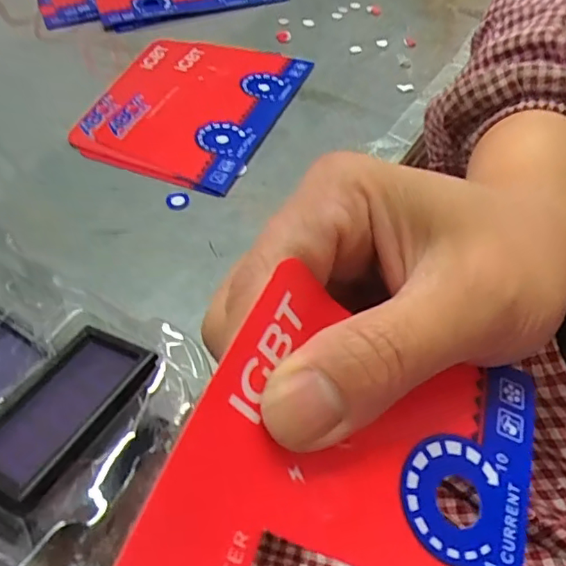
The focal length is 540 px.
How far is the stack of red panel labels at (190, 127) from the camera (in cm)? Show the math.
Opposite edges: (69, 141), (312, 64)
True size ≈ 15.9 cm
Apparent size = √((312 − 69)² + (141 − 64)²) = 255 px
Distance = focal length × true size ÷ apparent size = 540 × 15.9 ÷ 255 = 33.7 cm
